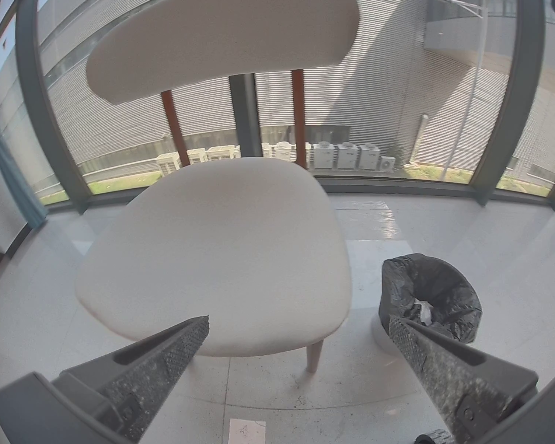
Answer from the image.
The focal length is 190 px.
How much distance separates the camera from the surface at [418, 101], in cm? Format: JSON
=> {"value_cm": 67.7}
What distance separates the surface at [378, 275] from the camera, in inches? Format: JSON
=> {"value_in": 24.4}
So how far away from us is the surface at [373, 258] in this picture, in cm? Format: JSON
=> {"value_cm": 66.7}
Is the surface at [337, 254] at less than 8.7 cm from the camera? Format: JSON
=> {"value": false}
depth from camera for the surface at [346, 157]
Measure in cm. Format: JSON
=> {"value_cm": 91.0}
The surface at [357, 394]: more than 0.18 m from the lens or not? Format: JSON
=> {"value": true}
